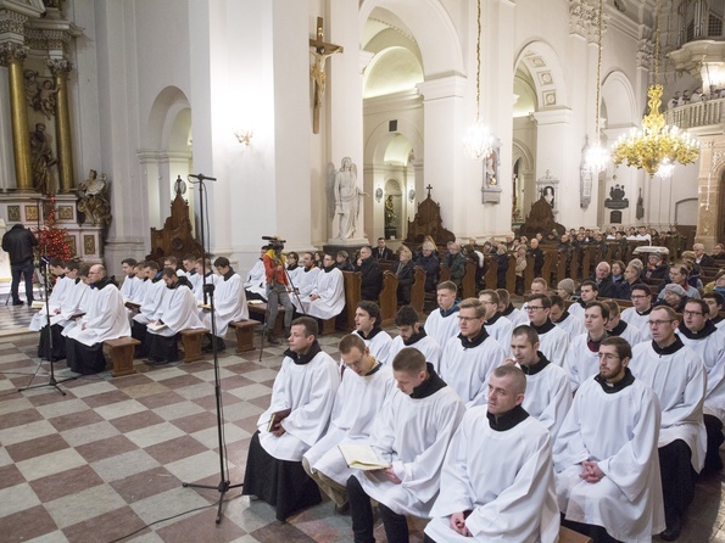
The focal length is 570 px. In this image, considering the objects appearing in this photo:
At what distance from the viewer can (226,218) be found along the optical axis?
12319 millimetres

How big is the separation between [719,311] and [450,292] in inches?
120

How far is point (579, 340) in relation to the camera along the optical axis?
16.5 feet

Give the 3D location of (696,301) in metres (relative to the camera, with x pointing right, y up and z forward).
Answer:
(2.93, -0.26, 4.93)

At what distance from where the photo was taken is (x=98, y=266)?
25.6ft

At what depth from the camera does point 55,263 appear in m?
9.02

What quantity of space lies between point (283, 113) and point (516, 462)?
9955 mm

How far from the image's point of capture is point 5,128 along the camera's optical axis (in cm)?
1489

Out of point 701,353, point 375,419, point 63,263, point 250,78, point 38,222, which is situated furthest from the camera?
point 38,222

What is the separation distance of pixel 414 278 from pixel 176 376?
196 inches

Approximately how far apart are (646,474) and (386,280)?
7.18 metres

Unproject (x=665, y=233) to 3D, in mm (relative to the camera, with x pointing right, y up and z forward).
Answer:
(13108, 1658, 24291)

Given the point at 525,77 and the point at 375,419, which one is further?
the point at 525,77

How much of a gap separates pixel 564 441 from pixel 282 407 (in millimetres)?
2011

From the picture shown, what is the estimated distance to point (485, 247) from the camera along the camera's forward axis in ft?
46.8

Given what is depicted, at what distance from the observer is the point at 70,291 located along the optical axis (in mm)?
8247

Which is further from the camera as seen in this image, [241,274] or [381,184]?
[381,184]

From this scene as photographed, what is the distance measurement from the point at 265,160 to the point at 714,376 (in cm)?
912

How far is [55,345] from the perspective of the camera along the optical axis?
8.24m

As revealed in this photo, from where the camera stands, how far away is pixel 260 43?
11625 mm

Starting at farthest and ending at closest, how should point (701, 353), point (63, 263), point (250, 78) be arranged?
point (250, 78) > point (63, 263) > point (701, 353)

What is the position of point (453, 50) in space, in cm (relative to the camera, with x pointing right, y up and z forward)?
(259, 627, 1610)

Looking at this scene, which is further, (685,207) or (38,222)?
(685,207)
